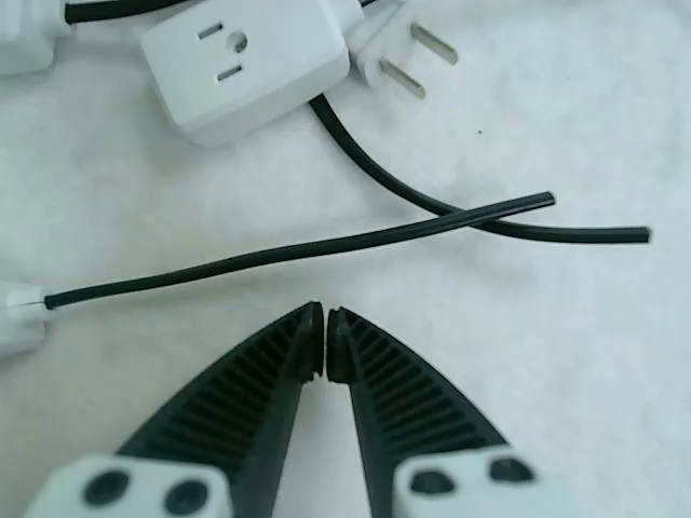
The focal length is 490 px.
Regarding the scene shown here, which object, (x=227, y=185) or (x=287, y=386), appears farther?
(x=227, y=185)

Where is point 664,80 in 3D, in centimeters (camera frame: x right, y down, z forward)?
(9.0, -5.3, 14.3)

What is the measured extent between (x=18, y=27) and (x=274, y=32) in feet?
0.231

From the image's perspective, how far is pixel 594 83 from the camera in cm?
14.3

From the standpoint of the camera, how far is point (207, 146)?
13.8cm

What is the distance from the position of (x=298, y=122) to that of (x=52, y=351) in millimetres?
96

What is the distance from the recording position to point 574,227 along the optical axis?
14.0 cm

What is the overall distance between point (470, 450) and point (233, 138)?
0.341ft

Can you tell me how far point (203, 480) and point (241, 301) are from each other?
0.072 meters

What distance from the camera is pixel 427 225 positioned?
0.425ft

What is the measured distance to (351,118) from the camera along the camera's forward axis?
0.143 metres

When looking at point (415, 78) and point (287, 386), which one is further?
point (415, 78)

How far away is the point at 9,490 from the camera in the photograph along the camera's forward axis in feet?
0.444

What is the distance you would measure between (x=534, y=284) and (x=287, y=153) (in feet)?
0.264

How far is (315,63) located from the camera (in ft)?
0.415

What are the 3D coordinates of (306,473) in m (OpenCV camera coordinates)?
(-0.014, 0.059, 0.135)

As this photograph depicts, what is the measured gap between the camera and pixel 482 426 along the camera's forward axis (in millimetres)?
88

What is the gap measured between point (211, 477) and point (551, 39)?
0.145m

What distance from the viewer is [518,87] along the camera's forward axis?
0.470 feet

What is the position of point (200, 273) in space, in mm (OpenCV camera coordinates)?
(-43, 4, 133)
